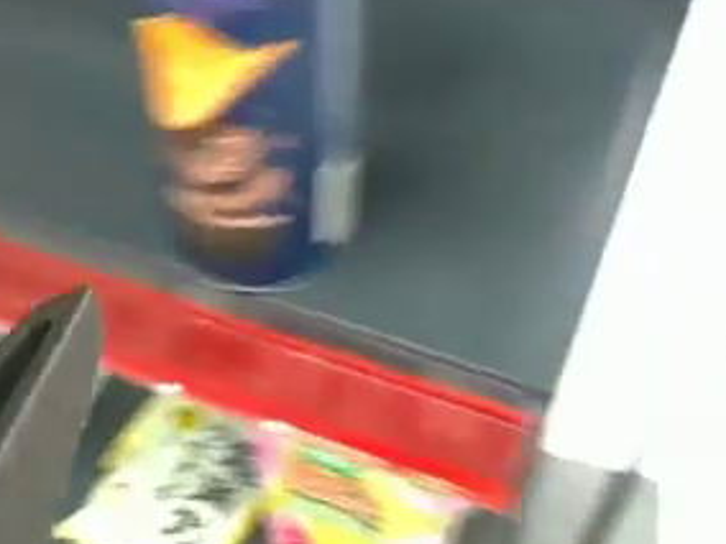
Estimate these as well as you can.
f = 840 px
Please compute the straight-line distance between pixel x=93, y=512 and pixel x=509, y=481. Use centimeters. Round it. roughly 49 centimeters
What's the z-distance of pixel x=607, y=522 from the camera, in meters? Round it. roughly 1.23 meters
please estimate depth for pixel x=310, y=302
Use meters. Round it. roughly 0.30 meters
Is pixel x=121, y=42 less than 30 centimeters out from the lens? no
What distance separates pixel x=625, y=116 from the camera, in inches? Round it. roughly 15 inches
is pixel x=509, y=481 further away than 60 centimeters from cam no
